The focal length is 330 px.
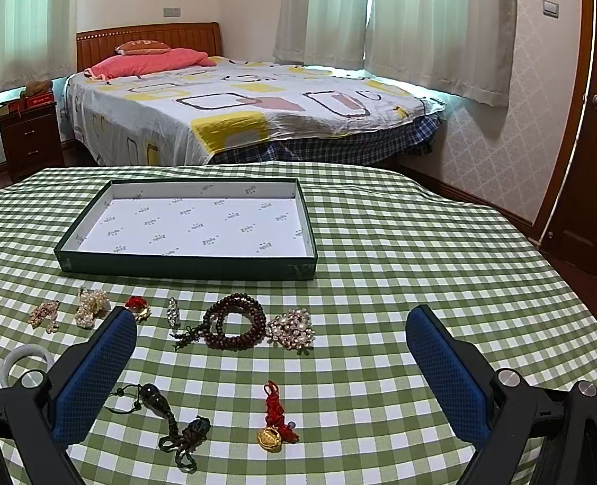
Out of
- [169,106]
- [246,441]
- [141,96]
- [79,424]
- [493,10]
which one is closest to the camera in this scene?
[79,424]

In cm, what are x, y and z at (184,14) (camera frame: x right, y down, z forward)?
(-99.8, -204.2, 228.0)

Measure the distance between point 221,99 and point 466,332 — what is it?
944 mm

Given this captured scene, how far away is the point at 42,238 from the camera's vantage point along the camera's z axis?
1.299 ft

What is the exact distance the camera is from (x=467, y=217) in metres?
0.561

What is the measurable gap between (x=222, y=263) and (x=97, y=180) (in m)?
0.406

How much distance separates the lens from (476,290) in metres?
0.391

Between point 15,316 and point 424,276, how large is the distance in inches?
20.36

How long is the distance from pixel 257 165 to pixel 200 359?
1.639ft

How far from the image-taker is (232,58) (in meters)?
2.606

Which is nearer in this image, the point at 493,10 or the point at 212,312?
the point at 212,312

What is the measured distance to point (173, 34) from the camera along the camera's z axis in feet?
7.447

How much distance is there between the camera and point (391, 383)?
0.276 metres

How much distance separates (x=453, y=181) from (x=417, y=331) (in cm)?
187.1

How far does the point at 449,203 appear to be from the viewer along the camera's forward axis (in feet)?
1.976

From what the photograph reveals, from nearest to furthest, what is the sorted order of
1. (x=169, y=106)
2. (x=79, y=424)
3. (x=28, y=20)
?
(x=79, y=424) < (x=169, y=106) < (x=28, y=20)

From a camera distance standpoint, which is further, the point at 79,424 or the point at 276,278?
the point at 276,278

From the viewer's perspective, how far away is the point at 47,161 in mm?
1741

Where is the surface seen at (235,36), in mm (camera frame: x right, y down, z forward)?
(-534, -1843, 2471)

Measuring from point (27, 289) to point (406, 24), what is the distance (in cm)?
193.3

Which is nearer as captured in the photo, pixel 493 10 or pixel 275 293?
pixel 275 293

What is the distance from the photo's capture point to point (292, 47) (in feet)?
6.632

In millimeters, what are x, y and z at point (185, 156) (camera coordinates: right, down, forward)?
(-269, -205, 732)
